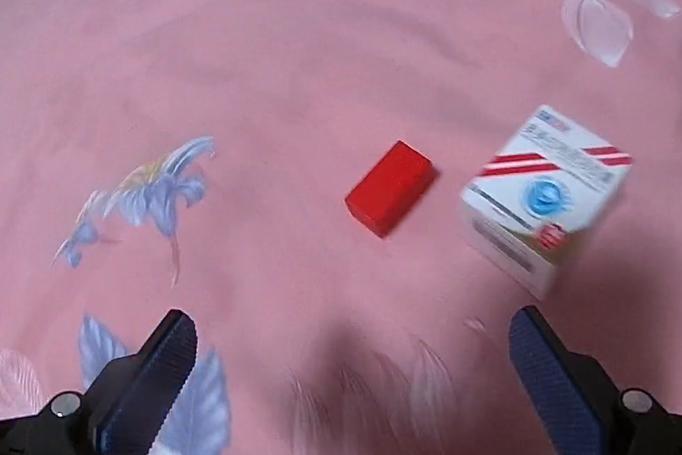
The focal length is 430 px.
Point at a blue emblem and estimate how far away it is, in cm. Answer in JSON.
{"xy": [547, 200], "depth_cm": 13.6}
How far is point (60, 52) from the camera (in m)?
0.37
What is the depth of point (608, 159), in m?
0.14
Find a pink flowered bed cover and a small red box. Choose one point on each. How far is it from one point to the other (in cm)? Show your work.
Pink flowered bed cover: at (282, 15), depth ≈ 28.3 cm
Small red box: at (391, 188), depth ≈ 18.9 cm
Gap in the image plane ≈ 14.4 cm
Depth gap = 28.3 - 18.9 = 9.4 cm
Straight-line distance = √(gap in the image plane² + depth gap²) = √(14.4² + 9.4²) = 17.2 cm
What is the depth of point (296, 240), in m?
0.20
